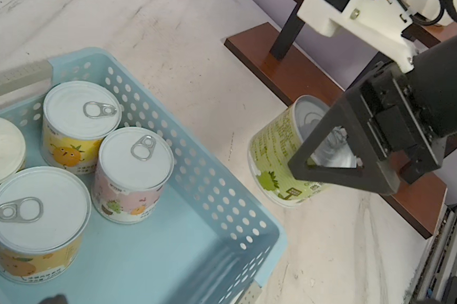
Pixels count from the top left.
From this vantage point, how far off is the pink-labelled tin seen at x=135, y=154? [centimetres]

About 36.6 centimetres.

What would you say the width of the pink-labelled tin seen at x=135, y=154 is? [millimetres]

About 67 millimetres.

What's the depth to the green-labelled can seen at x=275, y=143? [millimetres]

About 299 millimetres.

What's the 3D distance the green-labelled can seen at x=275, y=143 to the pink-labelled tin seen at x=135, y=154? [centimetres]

About 15.5 centimetres.

